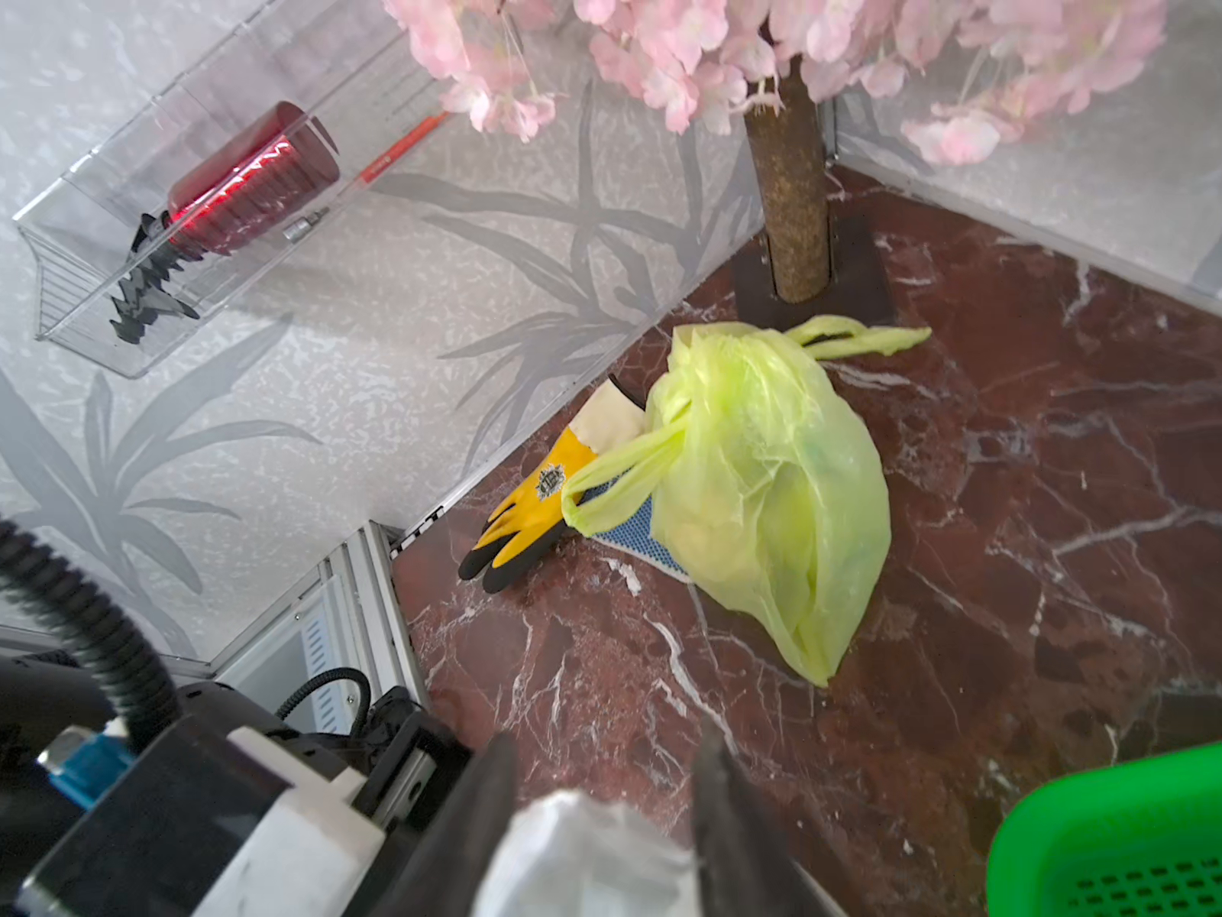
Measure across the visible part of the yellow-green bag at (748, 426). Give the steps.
True size ≈ 16.8 cm
Edge pixels: (666, 373), (888, 517)
Apparent size = √((888 − 666)² + (517 − 373)²) = 265 px
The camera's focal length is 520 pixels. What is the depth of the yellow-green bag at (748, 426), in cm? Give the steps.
Depth = focal length × true size ÷ apparent size = 520 × 16.8 ÷ 265 = 33.0 cm
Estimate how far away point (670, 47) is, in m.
0.302
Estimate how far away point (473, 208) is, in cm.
50.9
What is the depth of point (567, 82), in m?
0.482
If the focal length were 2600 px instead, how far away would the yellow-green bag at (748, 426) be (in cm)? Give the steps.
Depth = focal length × true size ÷ apparent size = 2600 × 16.8 ÷ 265 = 164.8 cm
